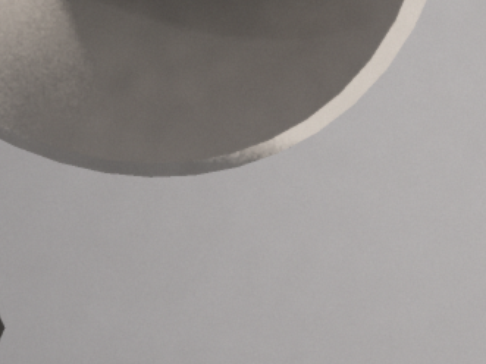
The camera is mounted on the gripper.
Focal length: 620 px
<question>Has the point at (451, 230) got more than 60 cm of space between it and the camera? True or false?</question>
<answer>false</answer>
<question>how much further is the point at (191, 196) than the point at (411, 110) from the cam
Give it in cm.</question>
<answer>3.5 cm</answer>
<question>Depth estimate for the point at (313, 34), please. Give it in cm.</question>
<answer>12.0 cm</answer>
